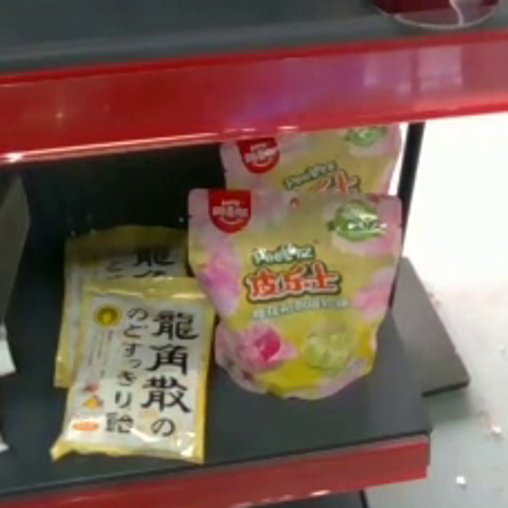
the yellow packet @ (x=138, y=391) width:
12.0 centimeters
